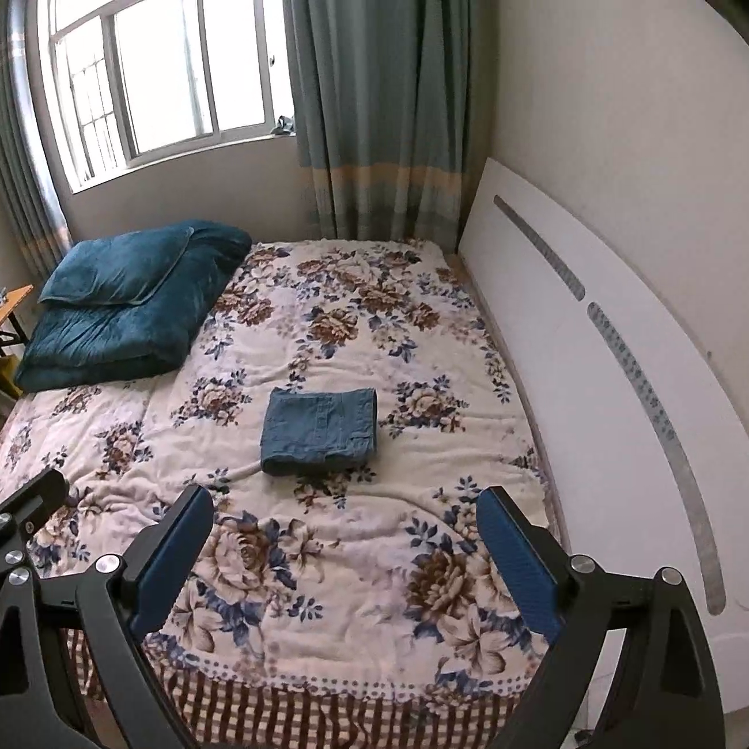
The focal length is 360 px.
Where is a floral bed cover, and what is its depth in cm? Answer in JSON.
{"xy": [323, 553], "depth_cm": 67.5}
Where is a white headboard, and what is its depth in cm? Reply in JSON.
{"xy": [605, 358], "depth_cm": 63.1}
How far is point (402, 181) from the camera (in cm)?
141.4
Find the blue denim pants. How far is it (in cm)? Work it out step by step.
Location: (320, 431)
Endpoints: (262, 431), (377, 431)
Span in pixels = 377 - 262 = 115 px
True span ≈ 27.1 cm
Depth = focal length · true span / span in pixels = 360 · 27.1 / 115 = 84.8 cm
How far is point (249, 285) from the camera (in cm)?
131.3
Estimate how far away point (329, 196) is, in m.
1.493
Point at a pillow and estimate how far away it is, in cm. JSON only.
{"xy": [120, 267], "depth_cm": 108.0}
